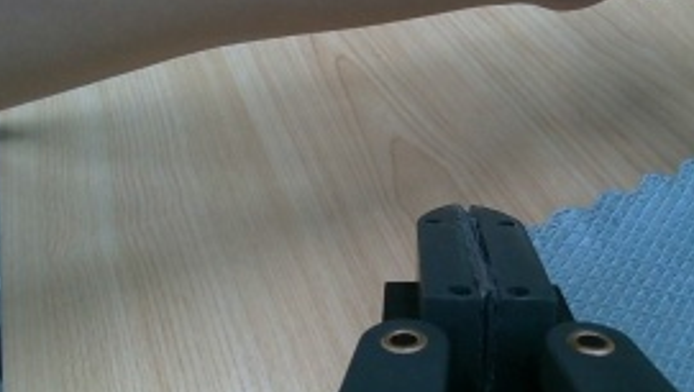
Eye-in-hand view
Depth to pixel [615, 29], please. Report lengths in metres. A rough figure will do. 0.26
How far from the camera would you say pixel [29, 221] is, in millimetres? 205
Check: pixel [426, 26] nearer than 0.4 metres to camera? yes
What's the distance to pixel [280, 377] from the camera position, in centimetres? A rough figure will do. 16
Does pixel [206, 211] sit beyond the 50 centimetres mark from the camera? no
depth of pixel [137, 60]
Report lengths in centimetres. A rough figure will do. 16
